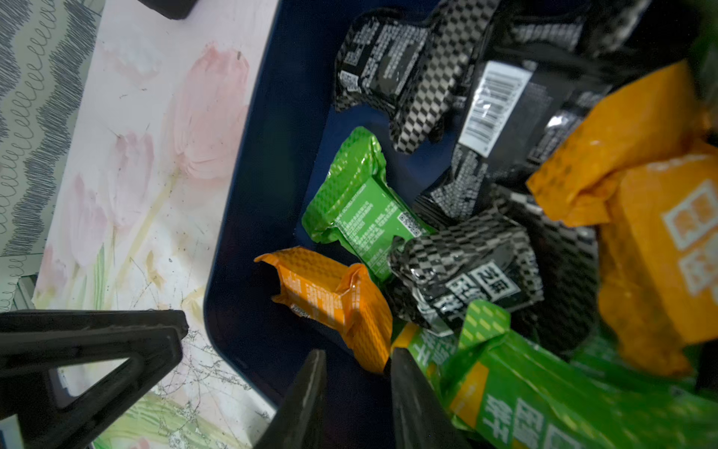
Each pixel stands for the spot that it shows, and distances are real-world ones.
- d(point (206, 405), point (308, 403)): 20cm
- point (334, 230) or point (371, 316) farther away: point (334, 230)
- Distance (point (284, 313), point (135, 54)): 31cm
